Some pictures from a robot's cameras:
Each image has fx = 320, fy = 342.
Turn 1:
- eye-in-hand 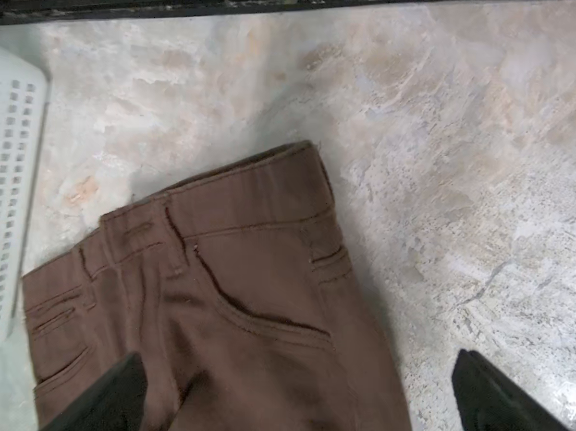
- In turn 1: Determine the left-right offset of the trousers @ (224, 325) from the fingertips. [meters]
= 0.047 left
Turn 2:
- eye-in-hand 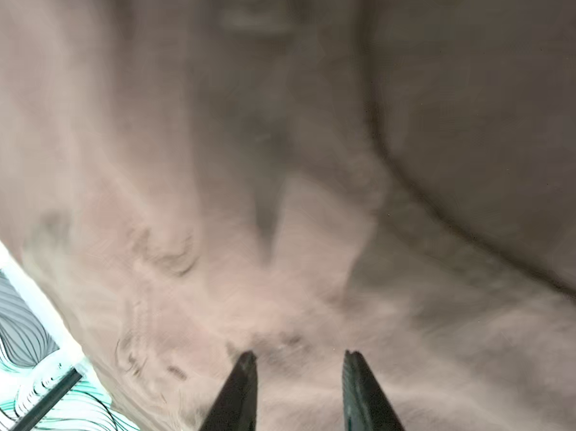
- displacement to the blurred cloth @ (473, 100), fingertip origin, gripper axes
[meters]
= 0.035 right, 0.073 up, 0.000 forward
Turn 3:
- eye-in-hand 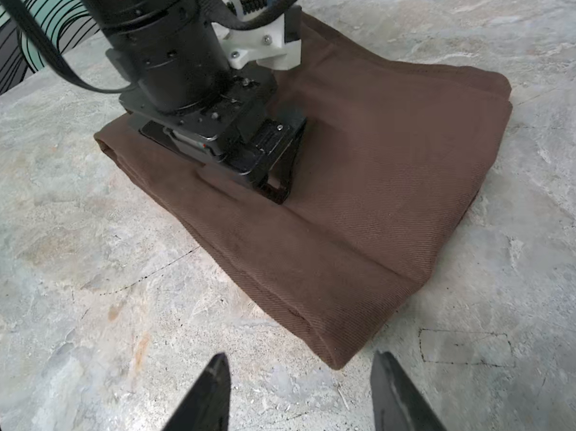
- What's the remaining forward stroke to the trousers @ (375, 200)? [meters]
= 0.165
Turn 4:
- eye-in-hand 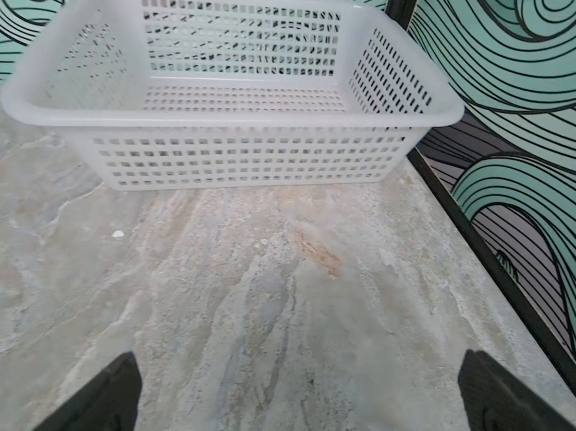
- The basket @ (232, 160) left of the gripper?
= yes
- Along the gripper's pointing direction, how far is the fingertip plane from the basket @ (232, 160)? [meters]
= 0.200
